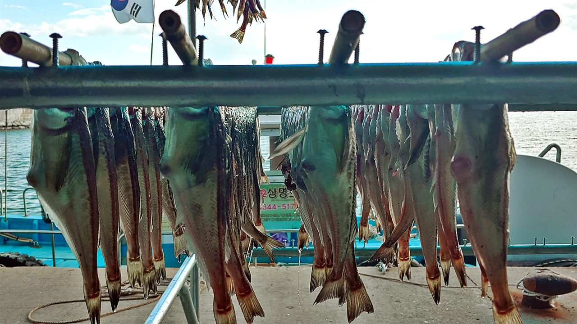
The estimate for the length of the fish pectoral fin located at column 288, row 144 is 0.074 meters.
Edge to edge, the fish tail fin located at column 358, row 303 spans 0.048 meters.
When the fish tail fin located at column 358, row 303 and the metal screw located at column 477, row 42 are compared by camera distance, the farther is the fish tail fin.
